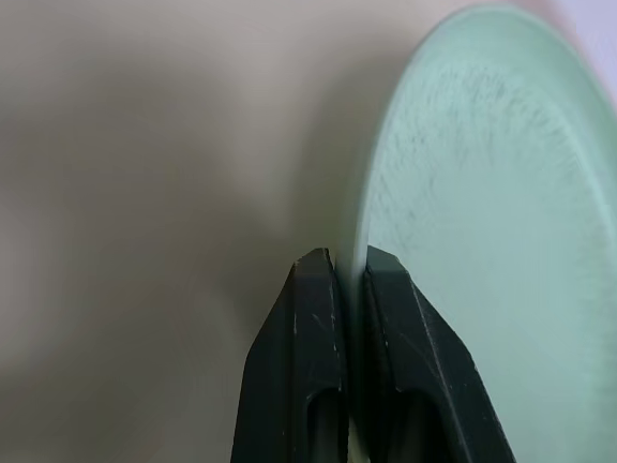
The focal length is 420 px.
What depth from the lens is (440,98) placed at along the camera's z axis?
0.448ft

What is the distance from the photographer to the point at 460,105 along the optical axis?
144mm

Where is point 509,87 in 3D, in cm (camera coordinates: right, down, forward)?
(7.6, -5.5, 15.9)

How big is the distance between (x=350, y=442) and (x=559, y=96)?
0.166m

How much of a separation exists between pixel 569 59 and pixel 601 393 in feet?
0.452

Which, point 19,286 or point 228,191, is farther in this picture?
point 228,191

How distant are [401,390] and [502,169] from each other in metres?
0.126

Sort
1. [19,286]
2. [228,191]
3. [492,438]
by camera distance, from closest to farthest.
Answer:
[492,438], [19,286], [228,191]

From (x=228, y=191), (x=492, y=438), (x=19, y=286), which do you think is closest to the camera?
(x=492, y=438)

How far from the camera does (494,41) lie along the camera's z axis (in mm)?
145

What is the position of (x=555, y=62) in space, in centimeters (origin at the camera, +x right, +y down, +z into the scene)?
(9.8, -6.7, 16.6)

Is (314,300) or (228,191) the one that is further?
(228,191)

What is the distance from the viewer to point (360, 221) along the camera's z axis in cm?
9.2

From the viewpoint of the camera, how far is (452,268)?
13.6 cm

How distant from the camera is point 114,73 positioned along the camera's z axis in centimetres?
10.4

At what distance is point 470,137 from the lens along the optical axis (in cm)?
14.8

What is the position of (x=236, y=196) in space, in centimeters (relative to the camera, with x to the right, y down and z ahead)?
(-2.0, -1.0, 11.7)

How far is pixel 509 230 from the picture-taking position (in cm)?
16.1

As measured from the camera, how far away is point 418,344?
2.60 inches

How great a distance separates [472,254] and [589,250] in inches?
3.41

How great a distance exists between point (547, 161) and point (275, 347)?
16.2 cm

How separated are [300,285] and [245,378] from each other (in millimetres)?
19

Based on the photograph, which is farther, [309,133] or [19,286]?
[309,133]
